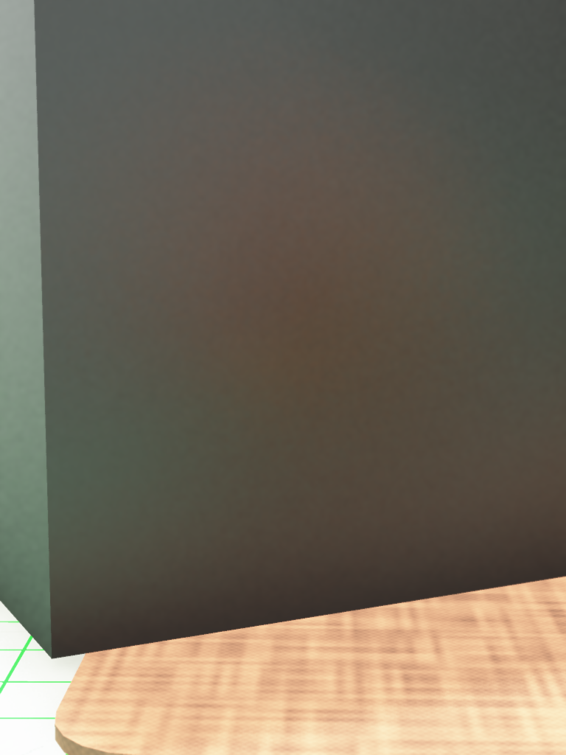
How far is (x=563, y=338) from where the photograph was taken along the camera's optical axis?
26.0 centimetres

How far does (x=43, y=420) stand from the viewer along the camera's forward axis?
0.217 meters

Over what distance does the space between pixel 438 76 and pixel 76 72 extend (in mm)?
68

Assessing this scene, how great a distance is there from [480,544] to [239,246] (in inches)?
3.05

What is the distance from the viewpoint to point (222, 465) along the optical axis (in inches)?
9.10

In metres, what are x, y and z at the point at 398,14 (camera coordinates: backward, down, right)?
(-0.234, -0.064, 0.020)

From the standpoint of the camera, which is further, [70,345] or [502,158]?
[502,158]

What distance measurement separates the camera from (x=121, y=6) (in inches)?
8.37

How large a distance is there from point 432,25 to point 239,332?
65mm

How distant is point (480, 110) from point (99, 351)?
8.4cm

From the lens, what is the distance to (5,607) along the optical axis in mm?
257

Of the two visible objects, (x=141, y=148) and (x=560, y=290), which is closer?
(x=141, y=148)

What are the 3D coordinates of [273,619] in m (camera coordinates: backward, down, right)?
(-0.240, 0.044, -0.002)

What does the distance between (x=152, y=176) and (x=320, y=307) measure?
3.9 cm

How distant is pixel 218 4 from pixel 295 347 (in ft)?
0.195

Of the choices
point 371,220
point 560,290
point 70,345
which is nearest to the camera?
point 70,345

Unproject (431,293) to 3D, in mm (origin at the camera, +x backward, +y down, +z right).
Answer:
(-245, -15, 27)

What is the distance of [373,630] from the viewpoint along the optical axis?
0.775 ft

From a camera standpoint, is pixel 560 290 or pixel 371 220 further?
pixel 560 290

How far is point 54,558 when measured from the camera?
0.721ft

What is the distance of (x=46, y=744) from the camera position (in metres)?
0.194

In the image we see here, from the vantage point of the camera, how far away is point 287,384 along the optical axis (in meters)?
0.235

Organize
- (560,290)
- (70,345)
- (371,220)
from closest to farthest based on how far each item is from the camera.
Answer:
(70,345) → (371,220) → (560,290)
